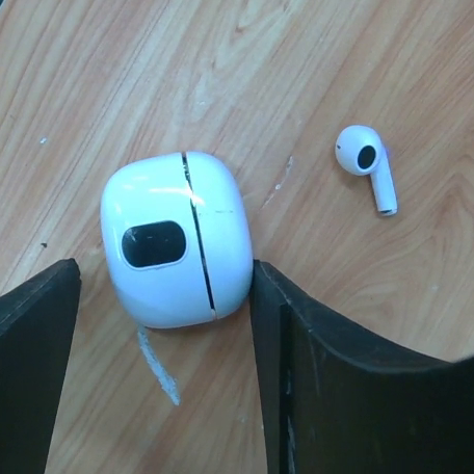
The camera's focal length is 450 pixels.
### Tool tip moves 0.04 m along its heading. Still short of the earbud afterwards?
No.

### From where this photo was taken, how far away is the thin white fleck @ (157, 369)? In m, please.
0.154

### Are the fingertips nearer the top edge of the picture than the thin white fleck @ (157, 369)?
Yes.

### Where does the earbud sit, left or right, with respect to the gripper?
right

